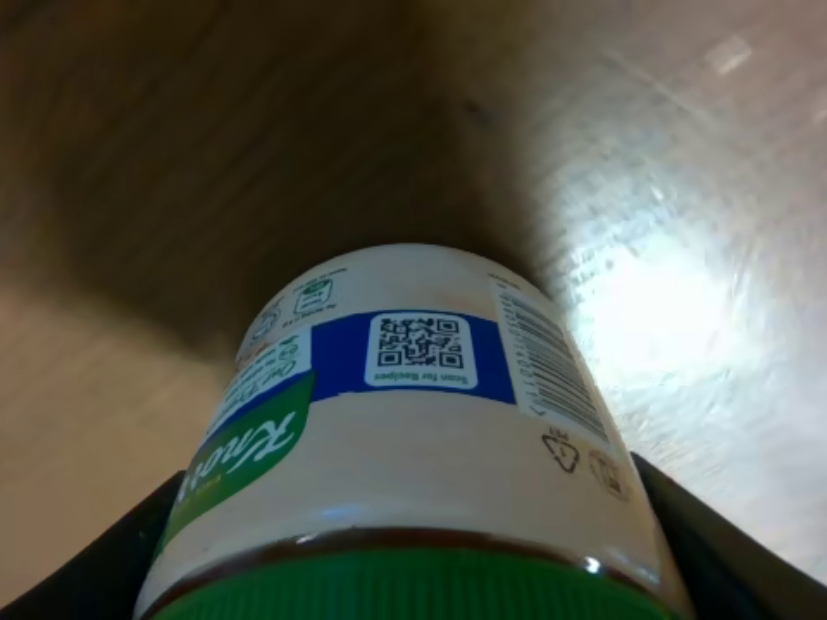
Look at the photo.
<question>When shrinking the frame from the right edge only, which survives the crop longest, the QR code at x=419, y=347 or the barcode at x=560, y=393?</question>
<answer>The QR code</answer>
<question>Would a block dropped immediately to the image-right of the QR code crowd the space between the QR code and the barcode?</question>
<answer>Yes</answer>
